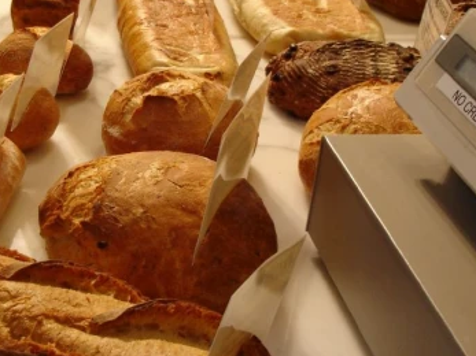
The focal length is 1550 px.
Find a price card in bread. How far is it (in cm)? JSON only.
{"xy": [246, 318], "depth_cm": 124.9}
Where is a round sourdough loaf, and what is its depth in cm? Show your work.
Pixel: (157, 226)
Opposite edges: (44, 199), (275, 251)
Apparent span = √((275 - 44)² + (251 - 199)²) = 237 px
True span ≈ 22.3 cm
Depth = focal length × true span / apparent span = 1550 × 22.3 / 237 = 145.8 cm
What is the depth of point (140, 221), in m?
1.457
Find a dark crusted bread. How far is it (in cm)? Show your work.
Pixel: (332, 70)
Opposite edges: (269, 85), (419, 52)
Apparent span = √((419 - 269)² + (85 - 52)²) = 154 px
True span ≈ 17.9 cm
Depth = focal length × true span / apparent span = 1550 × 17.9 / 154 = 180.2 cm
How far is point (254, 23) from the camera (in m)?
2.020
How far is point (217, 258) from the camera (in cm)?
144.8
